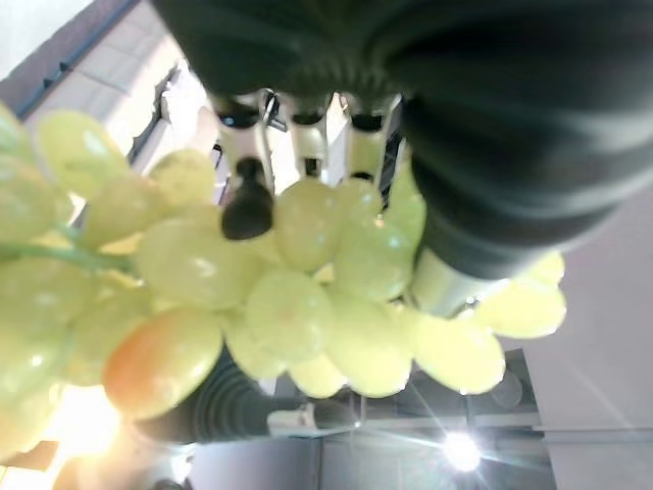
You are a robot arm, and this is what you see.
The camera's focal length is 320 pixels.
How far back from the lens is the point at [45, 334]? 0.095 m
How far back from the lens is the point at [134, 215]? 0.121 m
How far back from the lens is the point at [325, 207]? 0.100 m
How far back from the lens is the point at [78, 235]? 0.119 m
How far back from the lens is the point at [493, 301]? 0.100 m
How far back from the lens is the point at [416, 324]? 0.101 m
